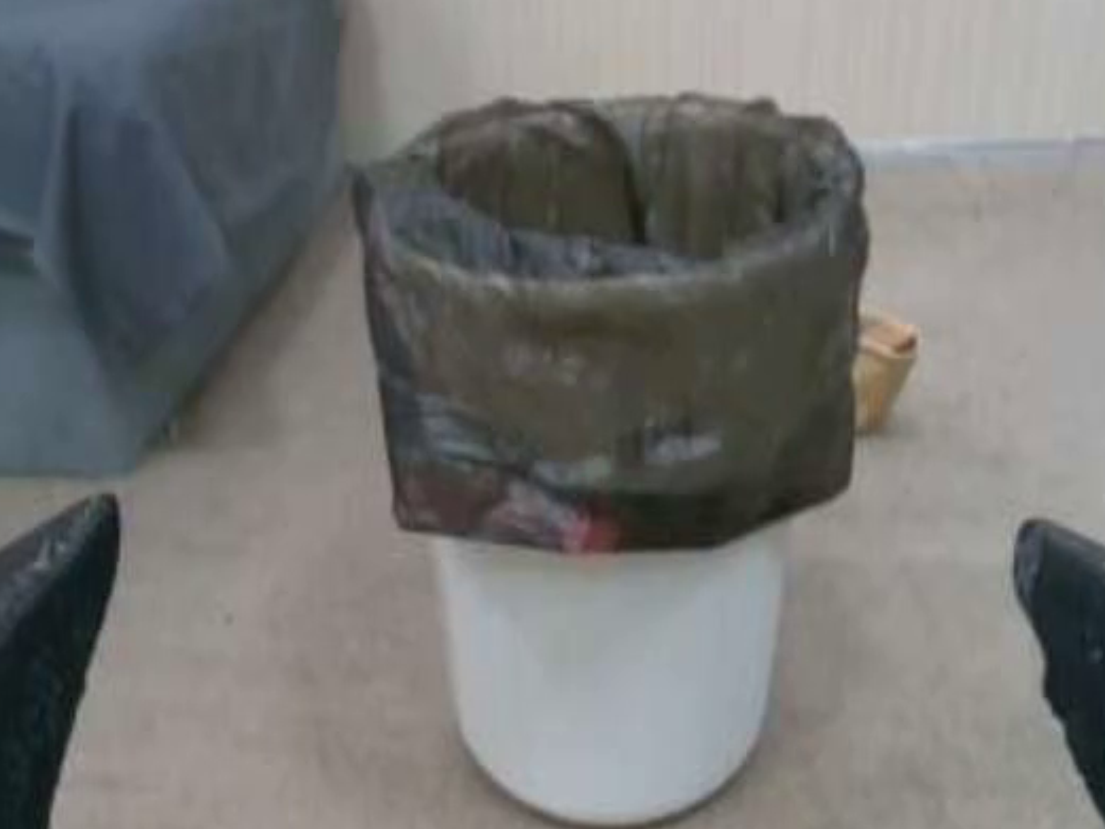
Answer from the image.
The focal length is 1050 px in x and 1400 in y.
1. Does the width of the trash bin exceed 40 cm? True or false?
false
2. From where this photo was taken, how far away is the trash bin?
44.4 cm, roughly.
